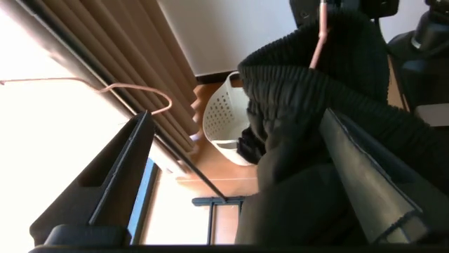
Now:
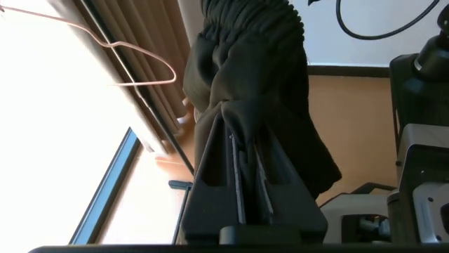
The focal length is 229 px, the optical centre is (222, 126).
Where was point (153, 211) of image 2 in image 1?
[182, 231]
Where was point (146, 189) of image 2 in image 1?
[171, 211]
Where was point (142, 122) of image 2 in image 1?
[157, 149]
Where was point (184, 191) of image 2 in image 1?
[208, 207]
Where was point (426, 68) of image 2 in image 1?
[425, 44]
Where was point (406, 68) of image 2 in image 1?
[404, 49]
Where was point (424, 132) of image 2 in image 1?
[435, 112]
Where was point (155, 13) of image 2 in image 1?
[149, 41]
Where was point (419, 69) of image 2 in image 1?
[418, 47]
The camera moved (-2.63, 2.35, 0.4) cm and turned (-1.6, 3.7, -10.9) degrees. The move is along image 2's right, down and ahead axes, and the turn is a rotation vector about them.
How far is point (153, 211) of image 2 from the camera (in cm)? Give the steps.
Match in image 1: (182, 231)
Lens distortion: small
Without the rotation = (182, 231) rotated by (1.6, -3.7, 10.9) degrees = (148, 214)
Parallax in x = 148 − 153 = -5 px, too small to triangulate
Estimated depth ≈ 122.3 cm
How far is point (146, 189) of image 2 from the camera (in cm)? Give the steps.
Match in image 1: (171, 211)
Lens distortion: small
Without the rotation = (171, 211) rotated by (1.6, -3.7, 10.9) degrees = (141, 193)
Parallax in x = 141 − 146 = -5 px, too small to triangulate
Estimated depth ≈ 130.3 cm
